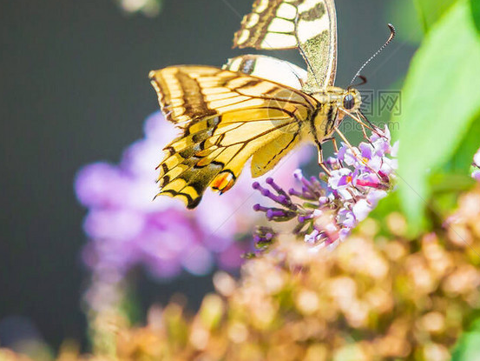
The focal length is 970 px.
What's the actual width across the purple flower cluster @ <162, 217>? about 0.060 meters
